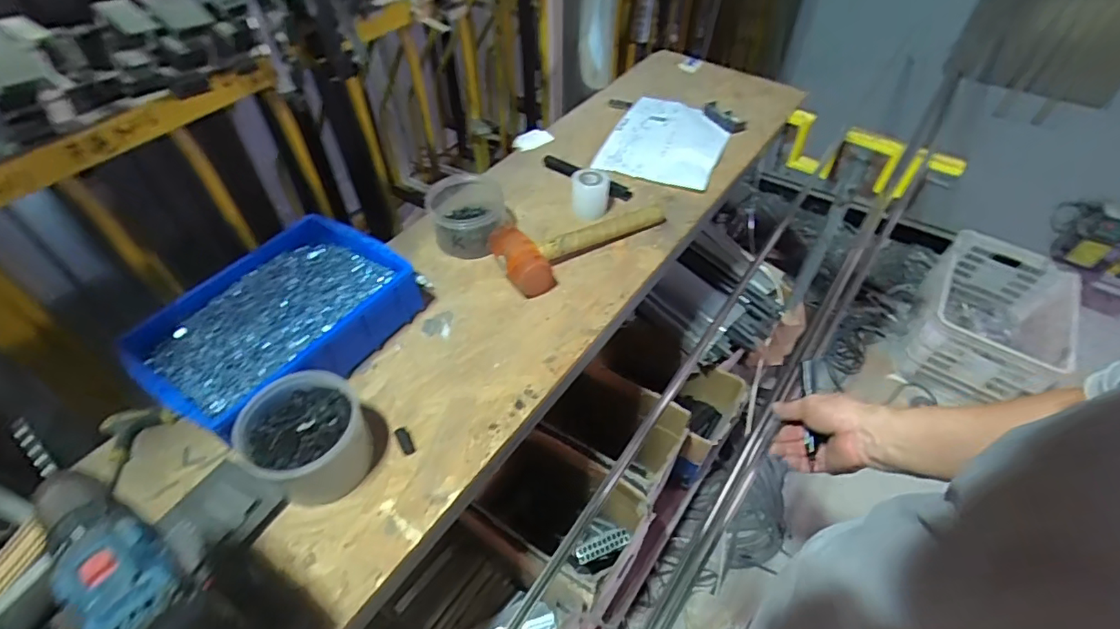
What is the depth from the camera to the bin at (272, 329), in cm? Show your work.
Edges: (158, 402), (395, 252)
Real span parallel to the image plane ≈ 35.8 cm
Span in pixels = √((395 - 158)² + (402 - 252)²) = 280 px
Focal length ≈ 530 px
Distance = focal length × real span / span in pixels = 530 × 35.8 / 280 = 67.8 cm
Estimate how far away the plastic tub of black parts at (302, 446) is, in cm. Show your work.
Edges: (230, 439), (373, 439)
Real span parallel to the image plane ≈ 15.1 cm
Span in pixels = 373 - 230 = 143 px
Distance = focal length × real span / span in pixels = 530 × 15.1 / 143 = 56.0 cm
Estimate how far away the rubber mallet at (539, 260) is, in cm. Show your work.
Edges: (490, 245), (665, 222)
Real span parallel to the image plane ≈ 26.7 cm
Span in pixels = √((665 - 490)² + (245 - 222)²) = 177 px
Distance = focal length × real span / span in pixels = 530 × 26.7 / 177 = 79.9 cm
